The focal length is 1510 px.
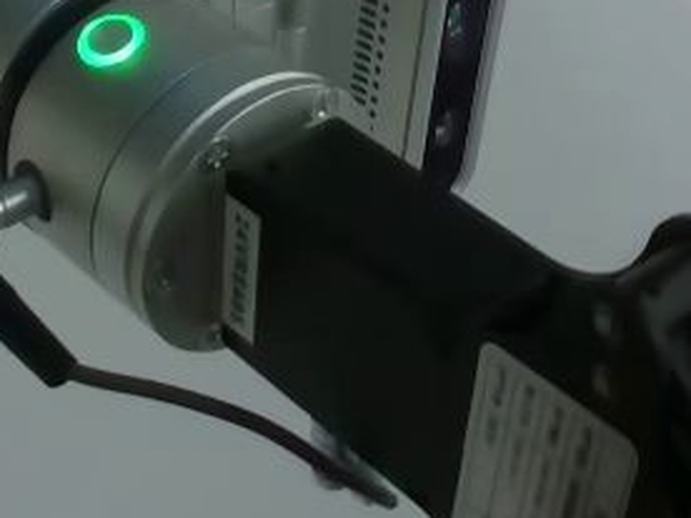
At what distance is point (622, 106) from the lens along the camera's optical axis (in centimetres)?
84.4

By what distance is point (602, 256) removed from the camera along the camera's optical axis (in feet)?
2.838

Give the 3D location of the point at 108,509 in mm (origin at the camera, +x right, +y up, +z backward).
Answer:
(-133, -141, -851)

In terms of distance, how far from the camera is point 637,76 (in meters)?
0.841

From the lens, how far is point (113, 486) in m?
0.848

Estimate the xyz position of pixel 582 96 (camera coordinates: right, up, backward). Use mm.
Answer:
(131, 90, -839)

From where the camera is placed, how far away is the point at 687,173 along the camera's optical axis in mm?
862

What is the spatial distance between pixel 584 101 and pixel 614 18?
4.7 centimetres

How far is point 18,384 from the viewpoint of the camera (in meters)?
0.821

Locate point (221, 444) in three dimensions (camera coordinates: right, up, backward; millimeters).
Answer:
(-70, -105, -855)

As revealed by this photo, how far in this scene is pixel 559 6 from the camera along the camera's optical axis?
823 mm

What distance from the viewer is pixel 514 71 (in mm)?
825

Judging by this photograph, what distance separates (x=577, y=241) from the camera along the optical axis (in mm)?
861

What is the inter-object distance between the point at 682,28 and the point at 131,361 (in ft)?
1.158
